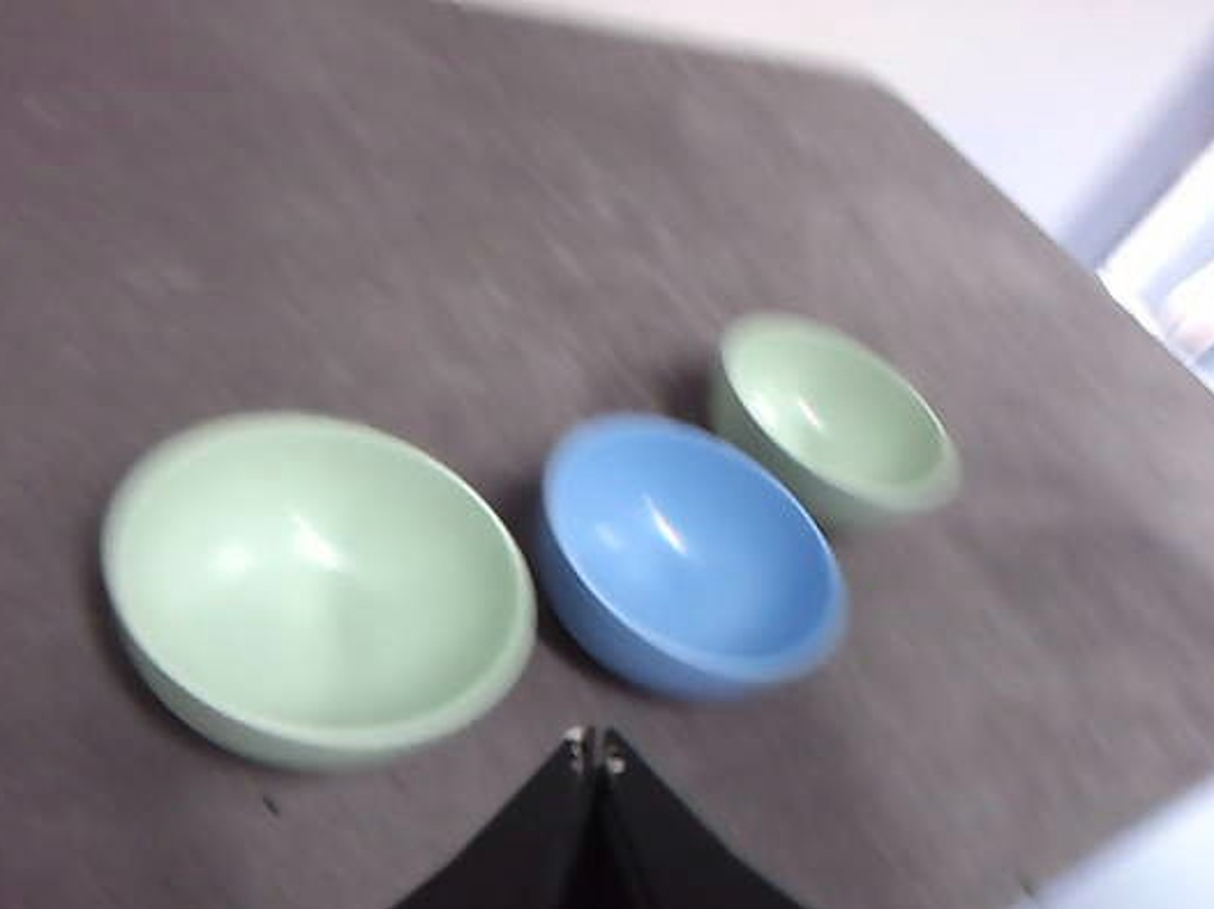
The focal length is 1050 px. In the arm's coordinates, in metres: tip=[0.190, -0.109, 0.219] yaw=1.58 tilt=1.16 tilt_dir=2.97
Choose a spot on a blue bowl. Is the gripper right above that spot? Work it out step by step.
Blue bowl: at (688, 554)
Going straight down, the gripper lands: below the image
Offset right in the image ~ 0.134 m
Offset up in the image ~ 0.273 m
Image right, in the arm's axes = (cos(yaw), sin(yaw)) = (cos(1.58), sin(1.58)) = (-0.009, 1.000)
Image up, in the arm's axes = (-sin(yaw), cos(yaw)) = (-1.000, -0.009)
Move = offset right * image right + offset up * image up = 0.134 * (-0.009, 1.000) + 0.273 * (-1.000, -0.009) = (-0.274, 0.132) m
Goal = tip + move = (0.190, -0.109) + (-0.274, 0.132) = (-0.084, 0.023) m
Length of the move = sqrt((-0.274)**2 + 0.132**2) = 0.304 m
Lined up (within 0.02 m)? 0.304 >= 0.02, so no
